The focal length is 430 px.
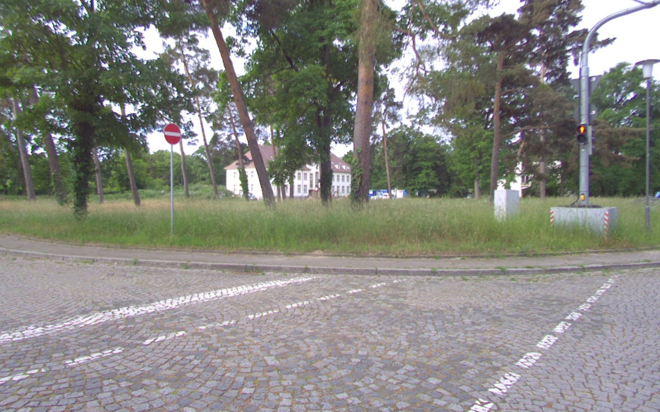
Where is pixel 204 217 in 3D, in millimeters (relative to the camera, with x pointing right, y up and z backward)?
(-3316, -304, -11208)

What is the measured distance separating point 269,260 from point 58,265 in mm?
4773

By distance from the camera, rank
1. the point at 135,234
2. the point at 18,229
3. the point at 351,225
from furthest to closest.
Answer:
1. the point at 18,229
2. the point at 135,234
3. the point at 351,225

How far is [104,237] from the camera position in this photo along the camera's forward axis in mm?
12168

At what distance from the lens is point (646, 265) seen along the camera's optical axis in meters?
10.4

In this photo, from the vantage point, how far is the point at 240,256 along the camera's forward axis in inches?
408

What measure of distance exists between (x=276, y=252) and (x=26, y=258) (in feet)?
21.5

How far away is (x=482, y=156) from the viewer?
7448 cm

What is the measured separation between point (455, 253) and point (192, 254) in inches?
251

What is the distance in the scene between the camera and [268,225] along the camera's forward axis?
443 inches

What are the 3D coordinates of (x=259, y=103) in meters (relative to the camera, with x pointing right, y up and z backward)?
(-3.81, 5.33, -22.82)

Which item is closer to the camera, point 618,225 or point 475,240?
point 475,240

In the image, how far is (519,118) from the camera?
98.8ft

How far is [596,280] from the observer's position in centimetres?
870

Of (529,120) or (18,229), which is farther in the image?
(529,120)

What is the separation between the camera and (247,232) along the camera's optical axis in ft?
36.4

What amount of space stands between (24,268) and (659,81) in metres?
102

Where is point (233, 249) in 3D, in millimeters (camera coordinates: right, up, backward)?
(-2407, -1048, -10668)

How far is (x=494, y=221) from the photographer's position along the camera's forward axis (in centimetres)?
1157

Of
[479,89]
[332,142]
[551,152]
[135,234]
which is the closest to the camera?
[135,234]

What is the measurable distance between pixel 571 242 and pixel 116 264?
11445 millimetres

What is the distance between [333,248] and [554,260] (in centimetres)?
510

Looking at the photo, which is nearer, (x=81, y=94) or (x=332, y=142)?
(x=81, y=94)
